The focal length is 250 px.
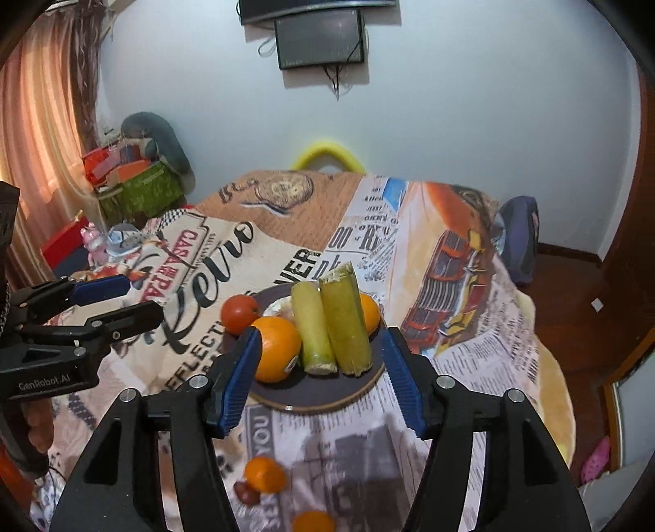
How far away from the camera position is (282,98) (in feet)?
3.406

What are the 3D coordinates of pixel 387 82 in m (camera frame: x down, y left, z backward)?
(-0.863, -0.309, -0.891)

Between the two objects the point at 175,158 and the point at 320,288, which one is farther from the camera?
the point at 175,158

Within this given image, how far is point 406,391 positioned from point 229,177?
61.73 inches

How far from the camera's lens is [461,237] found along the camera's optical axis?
0.392m

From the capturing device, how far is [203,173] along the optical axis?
4.615 ft

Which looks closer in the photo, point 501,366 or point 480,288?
point 501,366

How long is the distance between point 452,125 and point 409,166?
0.321 m

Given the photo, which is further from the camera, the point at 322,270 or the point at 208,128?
the point at 208,128

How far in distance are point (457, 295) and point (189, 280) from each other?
399 millimetres

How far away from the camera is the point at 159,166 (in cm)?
123.8

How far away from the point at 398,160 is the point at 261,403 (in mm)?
1224

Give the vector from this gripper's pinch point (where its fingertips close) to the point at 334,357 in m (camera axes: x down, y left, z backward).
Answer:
(0.051, -0.013, -0.116)

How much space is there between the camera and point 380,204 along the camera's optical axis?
47.6 cm

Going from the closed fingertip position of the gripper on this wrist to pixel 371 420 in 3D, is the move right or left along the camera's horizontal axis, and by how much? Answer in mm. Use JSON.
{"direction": "right", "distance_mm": 49}

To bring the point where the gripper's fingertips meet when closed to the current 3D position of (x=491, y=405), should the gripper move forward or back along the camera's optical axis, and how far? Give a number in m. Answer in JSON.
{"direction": "back", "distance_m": 0.070}

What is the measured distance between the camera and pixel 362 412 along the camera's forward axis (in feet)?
0.727

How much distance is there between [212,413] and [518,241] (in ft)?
4.436

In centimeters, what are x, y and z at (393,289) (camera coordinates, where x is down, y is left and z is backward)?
(2.6, -10.0, -33.9)

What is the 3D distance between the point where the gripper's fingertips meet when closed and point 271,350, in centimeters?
10.3

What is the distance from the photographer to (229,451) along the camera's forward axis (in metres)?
0.190

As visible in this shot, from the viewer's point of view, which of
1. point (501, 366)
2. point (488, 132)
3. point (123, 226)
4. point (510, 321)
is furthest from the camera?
point (488, 132)

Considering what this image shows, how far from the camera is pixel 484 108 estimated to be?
826 mm

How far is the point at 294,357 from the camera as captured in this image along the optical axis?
0.735 ft

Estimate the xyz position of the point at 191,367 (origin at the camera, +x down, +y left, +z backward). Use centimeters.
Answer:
(11.7, 15.6, -26.4)

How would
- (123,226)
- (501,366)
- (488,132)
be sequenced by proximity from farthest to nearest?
(488,132), (123,226), (501,366)

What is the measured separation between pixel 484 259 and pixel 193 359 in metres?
0.469
